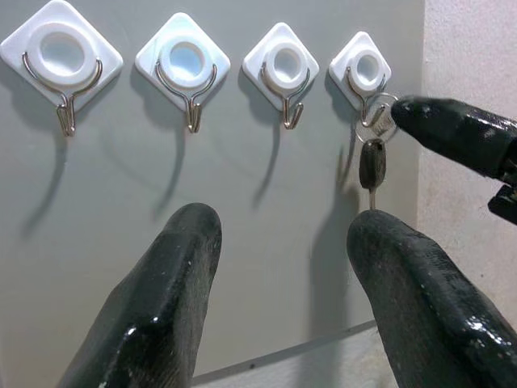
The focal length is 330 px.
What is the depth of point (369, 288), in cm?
9.1
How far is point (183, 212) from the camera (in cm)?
9.5
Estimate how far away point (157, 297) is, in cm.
5.9
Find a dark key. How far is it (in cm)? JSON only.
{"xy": [371, 161], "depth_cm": 23.1}
